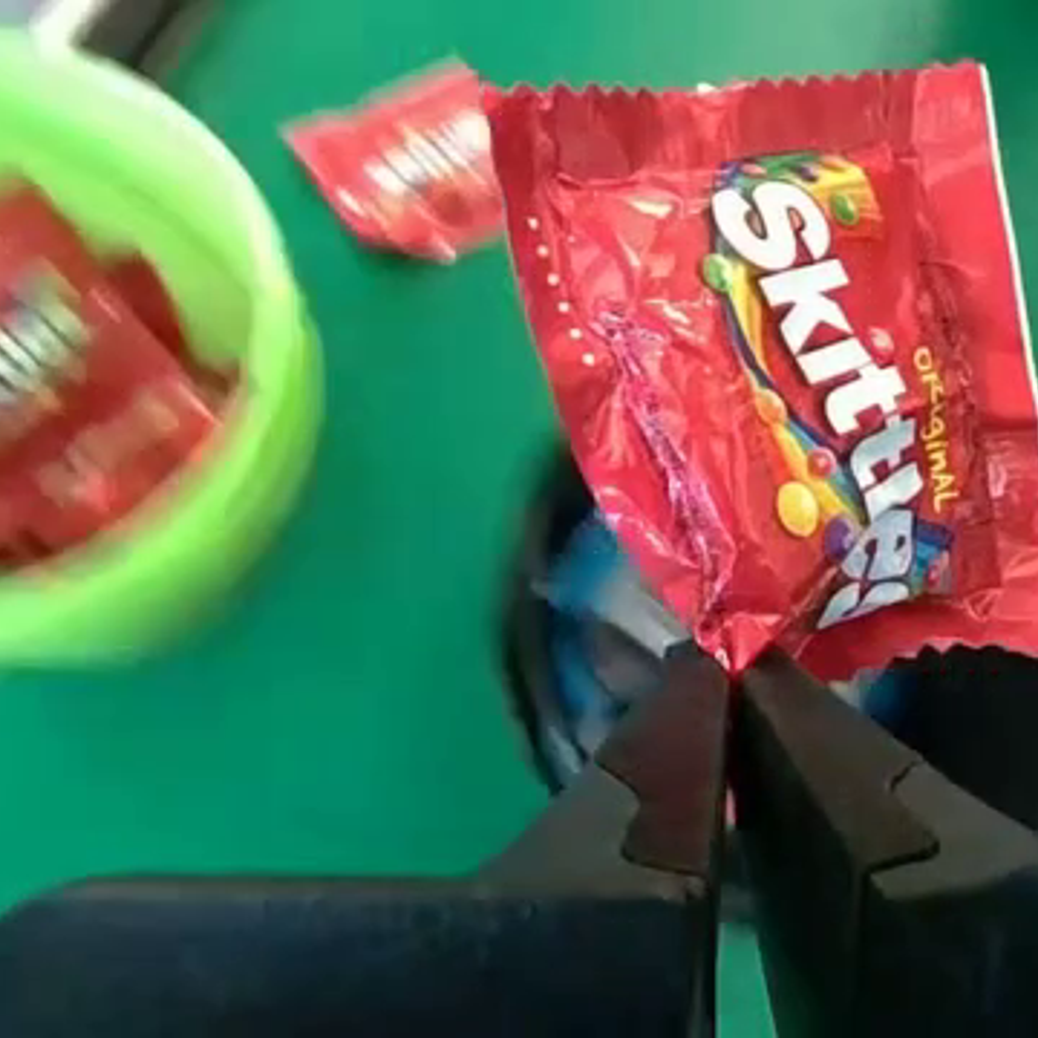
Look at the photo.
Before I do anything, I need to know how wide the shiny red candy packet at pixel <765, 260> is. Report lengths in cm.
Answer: 5.7
